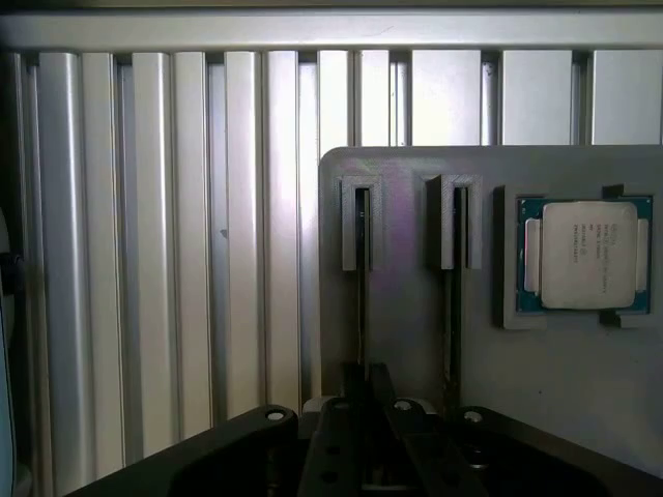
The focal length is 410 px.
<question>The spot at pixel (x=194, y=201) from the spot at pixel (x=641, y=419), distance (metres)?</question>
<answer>That's roughly 0.216 m.</answer>
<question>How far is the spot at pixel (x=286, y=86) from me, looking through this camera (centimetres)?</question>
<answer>Its depth is about 17.8 cm.</answer>
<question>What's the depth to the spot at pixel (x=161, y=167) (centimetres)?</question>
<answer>It's about 18.0 cm away.</answer>
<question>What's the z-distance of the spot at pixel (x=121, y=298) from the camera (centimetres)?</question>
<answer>It's about 18.2 cm away.</answer>
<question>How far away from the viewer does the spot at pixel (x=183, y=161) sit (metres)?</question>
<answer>It's roughly 0.180 m from the lens.</answer>
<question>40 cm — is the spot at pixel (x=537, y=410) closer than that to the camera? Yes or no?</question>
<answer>yes</answer>
